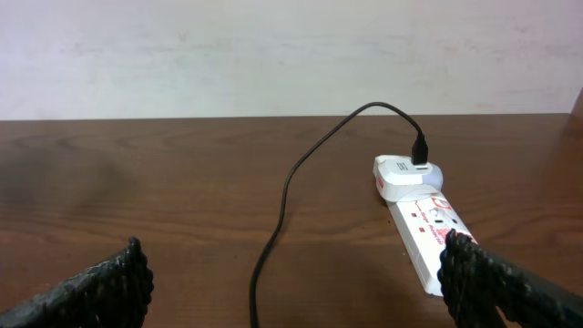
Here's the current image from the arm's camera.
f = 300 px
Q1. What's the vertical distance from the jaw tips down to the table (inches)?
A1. 6.4 in.

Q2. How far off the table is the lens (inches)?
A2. 9.5 in.

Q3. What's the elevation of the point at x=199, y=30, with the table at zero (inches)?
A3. 6.7 in.

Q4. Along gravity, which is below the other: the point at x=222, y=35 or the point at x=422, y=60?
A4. The point at x=422, y=60.

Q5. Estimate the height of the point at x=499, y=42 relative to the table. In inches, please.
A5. 5.5 in.

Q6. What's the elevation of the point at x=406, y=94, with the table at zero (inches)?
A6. 1.7 in.

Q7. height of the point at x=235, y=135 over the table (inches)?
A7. 0.0 in.

